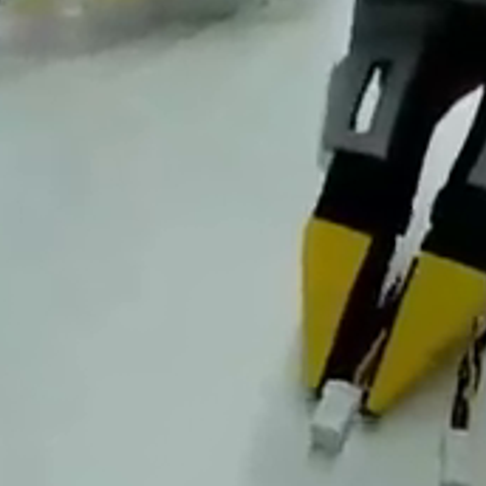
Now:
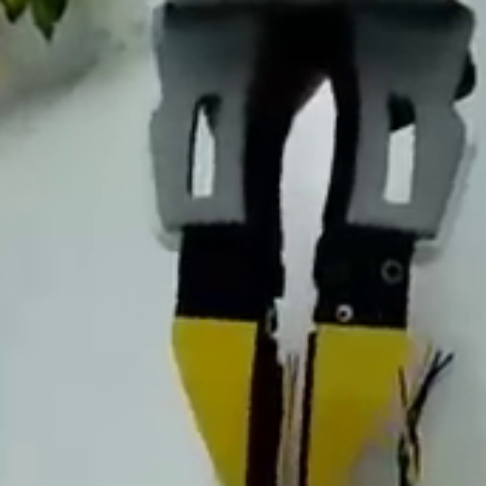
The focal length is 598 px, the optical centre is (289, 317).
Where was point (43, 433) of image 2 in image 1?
[108, 284]
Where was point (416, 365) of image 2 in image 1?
out of view
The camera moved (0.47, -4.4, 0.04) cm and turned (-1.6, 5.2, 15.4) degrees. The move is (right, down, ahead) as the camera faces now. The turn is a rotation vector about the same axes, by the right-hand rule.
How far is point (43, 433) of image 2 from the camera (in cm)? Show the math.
Same point in image 1: (108, 284)
Lens distortion: too large to triangulate
Depth ≈ 22.4 cm
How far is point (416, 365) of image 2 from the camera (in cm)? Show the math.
Same point in image 1: out of view, so can't triangulate
Depth ≈ 22.2 cm
